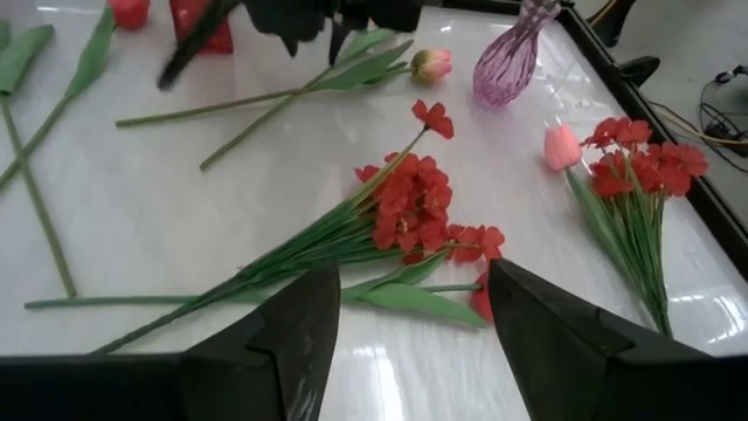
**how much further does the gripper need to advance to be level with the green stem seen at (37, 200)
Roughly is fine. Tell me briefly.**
Something like 155 millimetres.

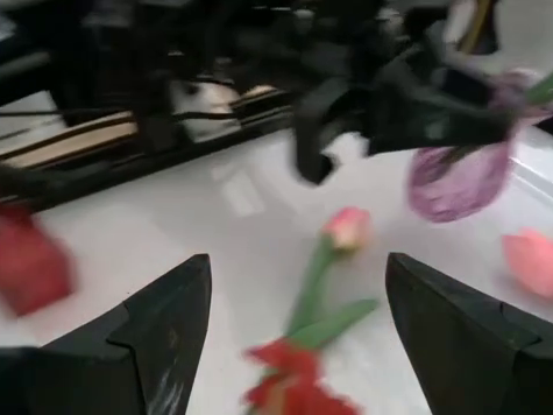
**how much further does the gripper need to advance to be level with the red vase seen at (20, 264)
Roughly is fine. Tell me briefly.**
Something like 154 millimetres.

